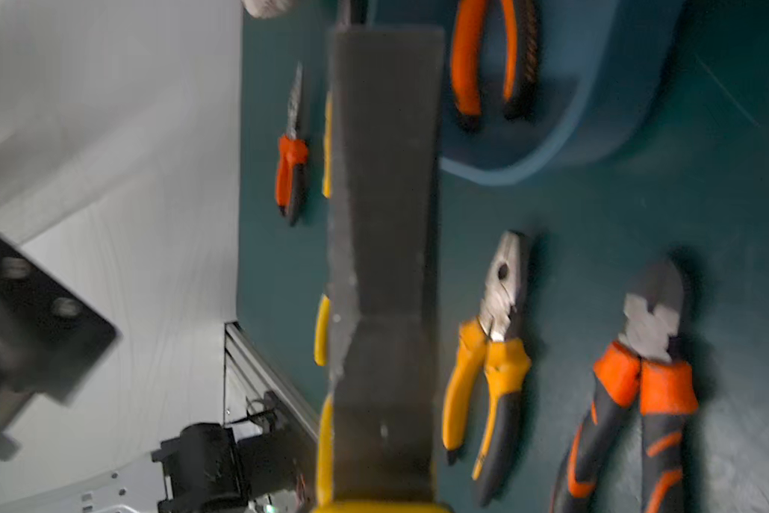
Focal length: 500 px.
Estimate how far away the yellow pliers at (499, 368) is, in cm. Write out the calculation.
Real size ≈ 4.5 cm
Endpoints: (455, 361), (525, 373)
Size in the image = sqrt((525 - 455)^2 + (373 - 361)^2) = 71 px
Depth = focal length * real size / size in the image = 500 * 4.5 / 71 = 31.7 cm
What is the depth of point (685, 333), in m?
0.217
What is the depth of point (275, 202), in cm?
61.7
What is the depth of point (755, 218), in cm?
19.5
